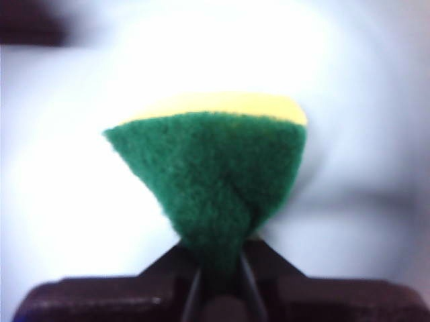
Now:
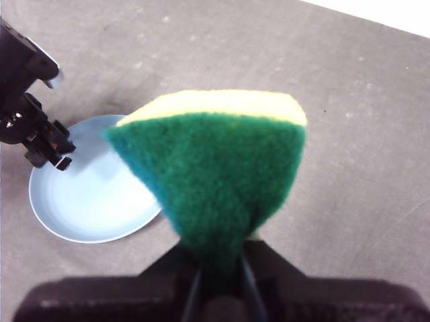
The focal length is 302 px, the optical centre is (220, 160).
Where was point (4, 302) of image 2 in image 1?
out of view
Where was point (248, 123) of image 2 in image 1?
moved
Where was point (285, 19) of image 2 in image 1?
out of view
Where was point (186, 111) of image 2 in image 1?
moved
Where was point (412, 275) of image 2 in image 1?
out of view
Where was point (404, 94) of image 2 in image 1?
out of view
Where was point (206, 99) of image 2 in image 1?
moved
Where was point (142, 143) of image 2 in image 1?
moved
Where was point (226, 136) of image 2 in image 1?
moved
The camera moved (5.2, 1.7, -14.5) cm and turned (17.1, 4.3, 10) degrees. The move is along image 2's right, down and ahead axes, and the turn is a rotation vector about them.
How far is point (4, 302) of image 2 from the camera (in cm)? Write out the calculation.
Same point in image 1: out of view, so can't triangulate
Depth by eye ≈ 36.3 cm
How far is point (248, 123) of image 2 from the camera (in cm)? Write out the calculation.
Same point in image 1: it moved, so can't triangulate
Depth by eye ≈ 8.5 cm
